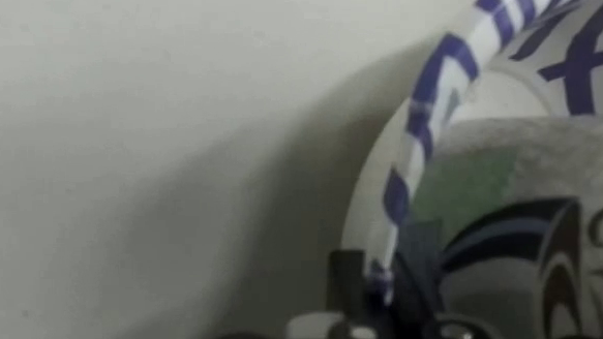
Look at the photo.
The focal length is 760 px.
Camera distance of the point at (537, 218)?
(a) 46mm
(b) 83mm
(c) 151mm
c

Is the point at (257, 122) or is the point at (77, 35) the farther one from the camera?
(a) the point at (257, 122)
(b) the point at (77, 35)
a

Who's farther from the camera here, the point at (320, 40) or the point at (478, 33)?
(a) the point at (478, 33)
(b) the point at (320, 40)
b

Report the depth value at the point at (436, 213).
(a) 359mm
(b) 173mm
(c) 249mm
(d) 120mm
b

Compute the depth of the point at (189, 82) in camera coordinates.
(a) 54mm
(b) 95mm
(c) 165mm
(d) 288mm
c

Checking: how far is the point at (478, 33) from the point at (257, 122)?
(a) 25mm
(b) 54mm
b

